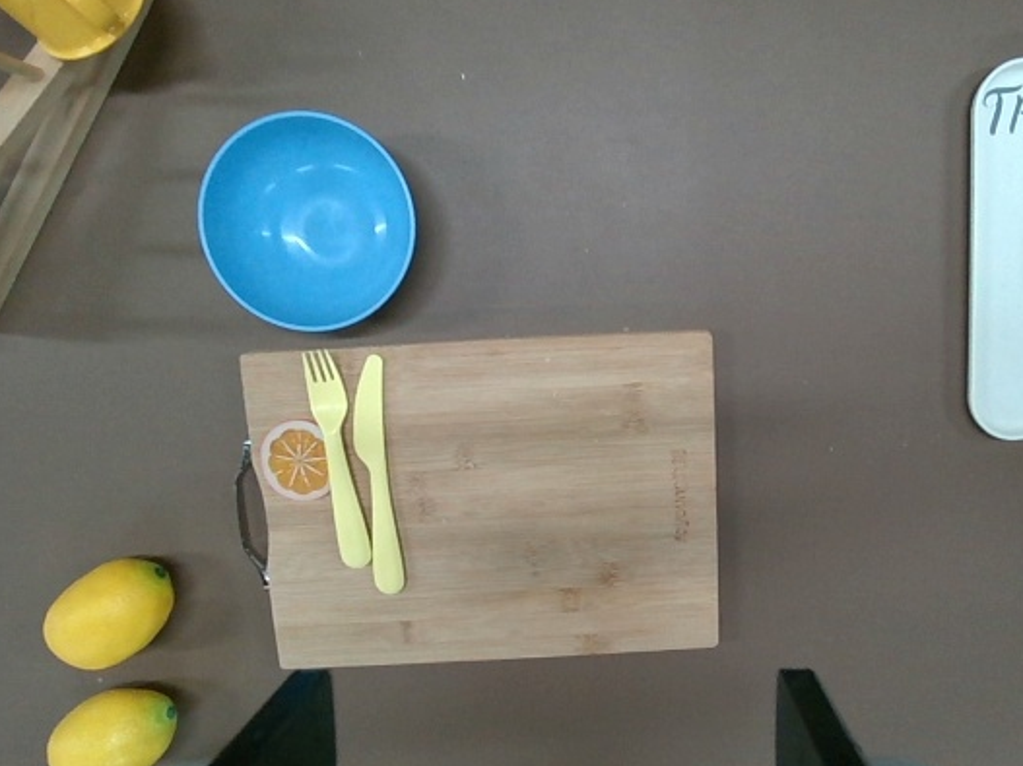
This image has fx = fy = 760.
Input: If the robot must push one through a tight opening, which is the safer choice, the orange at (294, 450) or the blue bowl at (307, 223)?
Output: The orange
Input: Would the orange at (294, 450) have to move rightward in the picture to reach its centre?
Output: Yes
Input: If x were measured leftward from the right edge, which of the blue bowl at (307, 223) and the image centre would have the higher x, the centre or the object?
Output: The object
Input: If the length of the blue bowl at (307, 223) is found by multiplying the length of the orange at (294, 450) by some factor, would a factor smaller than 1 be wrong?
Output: Yes
